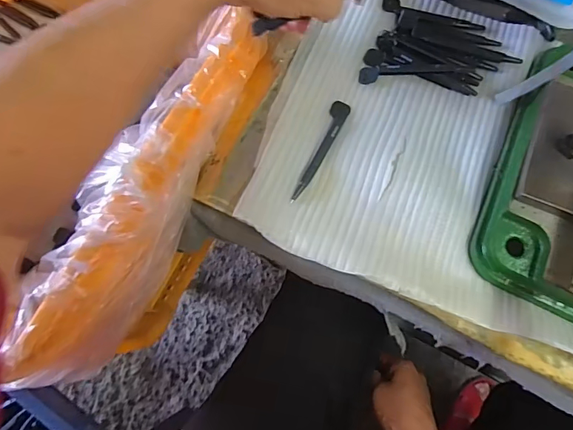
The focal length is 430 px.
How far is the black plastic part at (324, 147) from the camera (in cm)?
35.8
